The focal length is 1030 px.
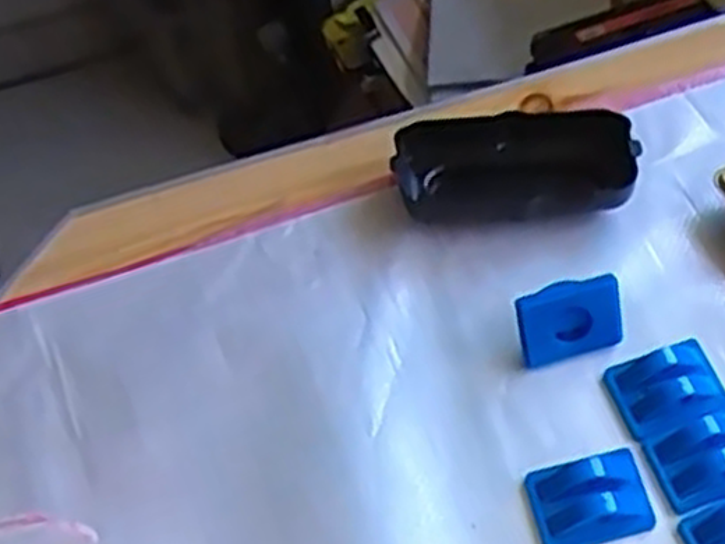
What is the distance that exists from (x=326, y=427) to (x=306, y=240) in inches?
3.76

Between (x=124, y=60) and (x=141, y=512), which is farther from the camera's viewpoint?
(x=124, y=60)

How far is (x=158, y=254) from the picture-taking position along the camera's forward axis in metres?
0.493

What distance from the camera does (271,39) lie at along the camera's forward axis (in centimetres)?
155.9

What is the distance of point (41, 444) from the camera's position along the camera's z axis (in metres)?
0.437

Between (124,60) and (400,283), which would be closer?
(400,283)

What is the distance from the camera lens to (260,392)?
17.39 inches

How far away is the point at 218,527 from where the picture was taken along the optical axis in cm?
41.4

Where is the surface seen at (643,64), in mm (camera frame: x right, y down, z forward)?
(149, -110, 527)

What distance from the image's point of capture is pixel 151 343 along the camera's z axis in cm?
46.2

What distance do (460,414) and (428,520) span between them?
46 mm

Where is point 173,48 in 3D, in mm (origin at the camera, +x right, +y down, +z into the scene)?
(-283, -347, 1663)

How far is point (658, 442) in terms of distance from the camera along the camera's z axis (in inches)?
15.56

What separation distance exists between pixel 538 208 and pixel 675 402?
0.374ft

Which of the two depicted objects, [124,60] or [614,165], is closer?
[614,165]

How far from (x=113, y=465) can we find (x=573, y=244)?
0.212 meters

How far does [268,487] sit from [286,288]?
0.091 meters

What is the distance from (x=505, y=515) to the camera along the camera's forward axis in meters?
0.394

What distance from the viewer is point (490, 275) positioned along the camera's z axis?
0.456 meters

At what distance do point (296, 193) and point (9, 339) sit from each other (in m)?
0.139

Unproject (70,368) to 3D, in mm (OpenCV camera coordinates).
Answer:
(-119, 41, 461)
